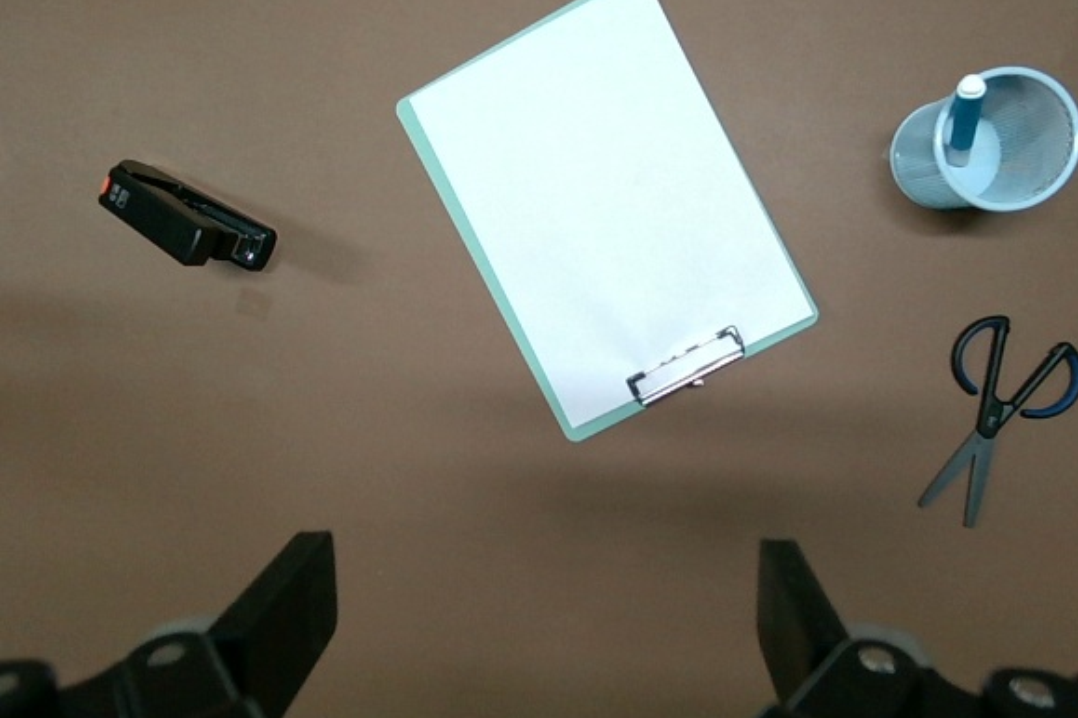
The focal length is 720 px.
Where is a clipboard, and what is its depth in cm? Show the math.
Position in the image: (604, 199)
Endpoints: (516, 35), (698, 383)
Apparent size = √((698 − 516)² + (383 − 35)²) = 393 px
Physical size ≈ 30.8 cm
Depth = focal length × physical size / apparent size = 720 × 30.8 / 393 = 56.4 cm
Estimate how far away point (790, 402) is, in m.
0.56
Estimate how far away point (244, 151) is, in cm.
59.3
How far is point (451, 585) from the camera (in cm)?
59.7
